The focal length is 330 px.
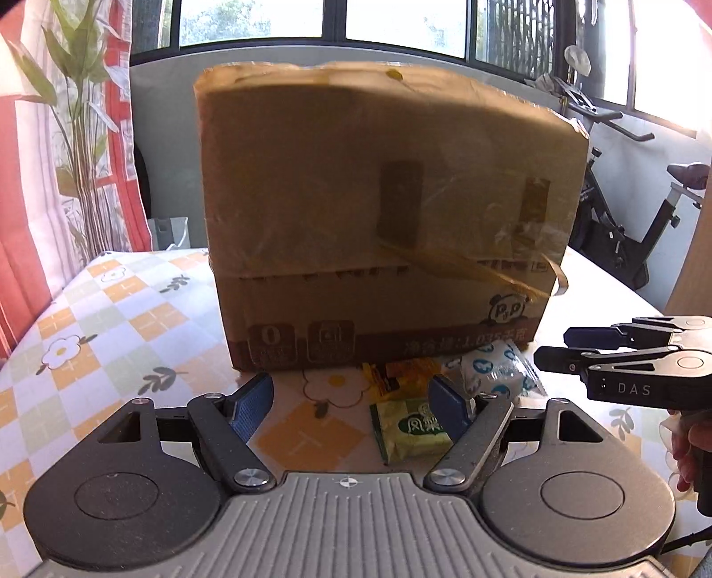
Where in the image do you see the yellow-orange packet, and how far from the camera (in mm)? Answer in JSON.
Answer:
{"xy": [401, 374], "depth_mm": 257}

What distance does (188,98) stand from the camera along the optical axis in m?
1.05

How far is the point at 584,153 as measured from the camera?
20.0 cm

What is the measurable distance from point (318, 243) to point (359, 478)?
16.3 centimetres

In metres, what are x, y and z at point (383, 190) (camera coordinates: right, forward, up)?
(0.020, 0.193, 0.068)

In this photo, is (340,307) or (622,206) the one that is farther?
(622,206)

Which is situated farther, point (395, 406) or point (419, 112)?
point (395, 406)

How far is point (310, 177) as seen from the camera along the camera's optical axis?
0.18 metres

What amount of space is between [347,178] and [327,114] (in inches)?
1.60

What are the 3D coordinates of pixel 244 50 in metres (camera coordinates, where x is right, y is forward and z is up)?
(-0.427, 1.009, 1.017)

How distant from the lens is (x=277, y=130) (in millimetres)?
163

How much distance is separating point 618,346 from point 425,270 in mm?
173

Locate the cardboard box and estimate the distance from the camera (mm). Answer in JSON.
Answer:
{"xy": [378, 222], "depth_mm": 204}

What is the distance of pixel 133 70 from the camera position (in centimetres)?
89.9

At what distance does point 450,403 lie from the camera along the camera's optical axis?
0.377ft

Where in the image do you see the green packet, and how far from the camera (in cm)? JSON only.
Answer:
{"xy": [412, 429], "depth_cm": 20.8}

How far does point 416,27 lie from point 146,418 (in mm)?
1836

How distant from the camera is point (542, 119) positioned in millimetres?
179

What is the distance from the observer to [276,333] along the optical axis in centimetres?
24.0

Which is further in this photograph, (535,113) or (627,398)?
(535,113)

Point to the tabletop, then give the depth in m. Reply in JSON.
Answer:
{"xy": [111, 311], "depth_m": 0.321}
